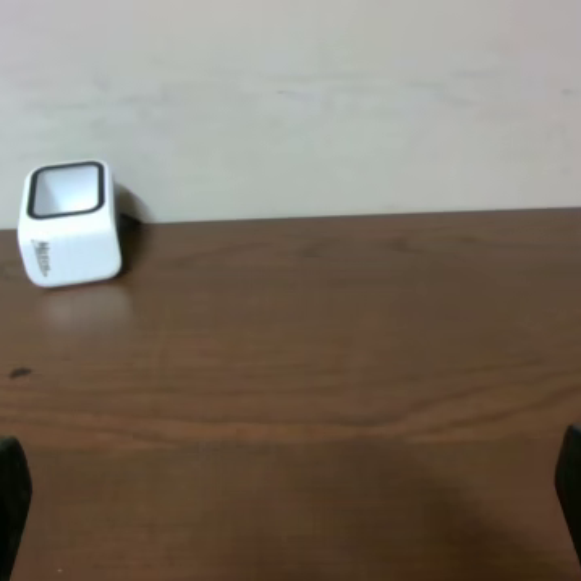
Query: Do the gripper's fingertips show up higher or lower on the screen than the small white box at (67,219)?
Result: lower
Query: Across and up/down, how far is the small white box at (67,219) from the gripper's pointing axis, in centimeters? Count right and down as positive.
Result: (-19.7, 6.9)
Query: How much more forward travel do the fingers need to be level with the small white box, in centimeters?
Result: 38.1
